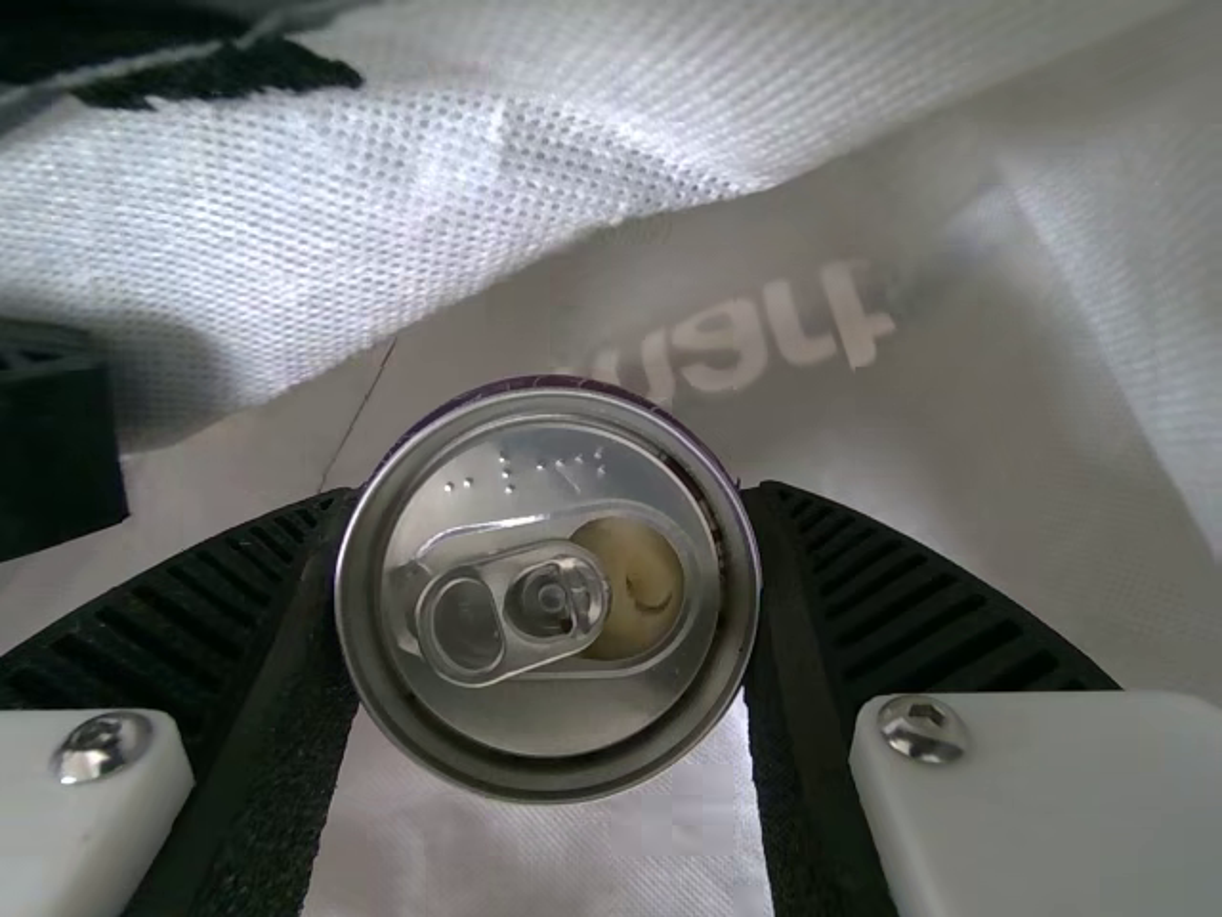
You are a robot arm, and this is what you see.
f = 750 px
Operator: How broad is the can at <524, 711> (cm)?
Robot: 5.4 centimeters
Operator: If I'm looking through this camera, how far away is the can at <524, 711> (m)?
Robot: 0.097 meters
